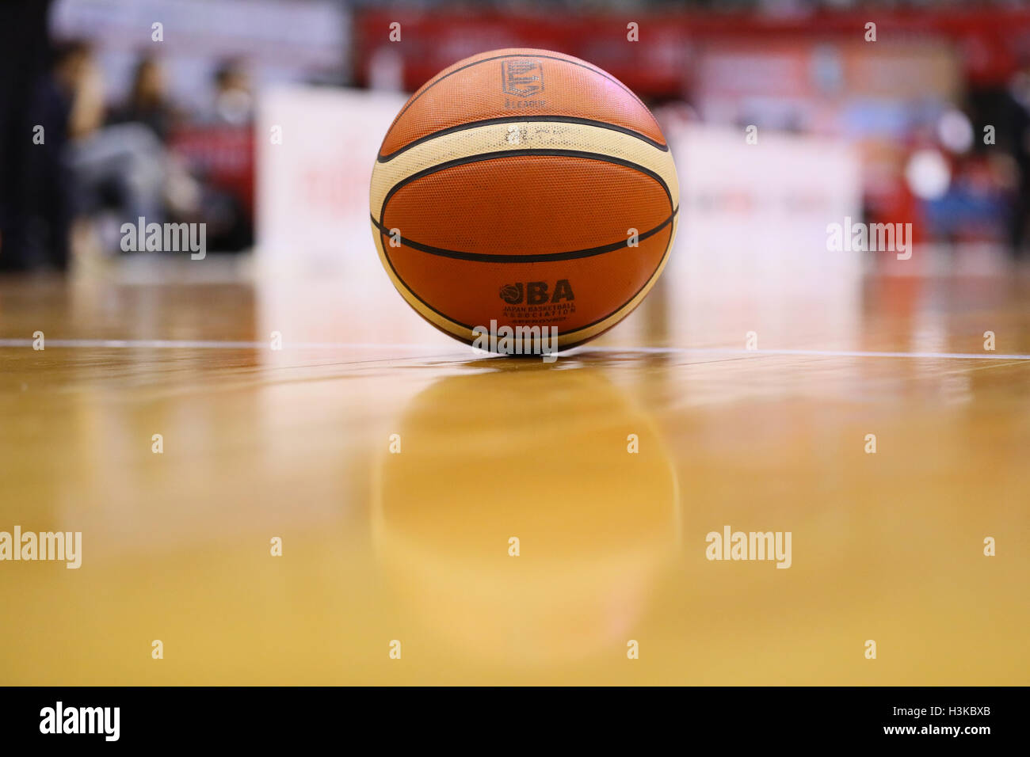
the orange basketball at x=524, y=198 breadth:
0.8 feet
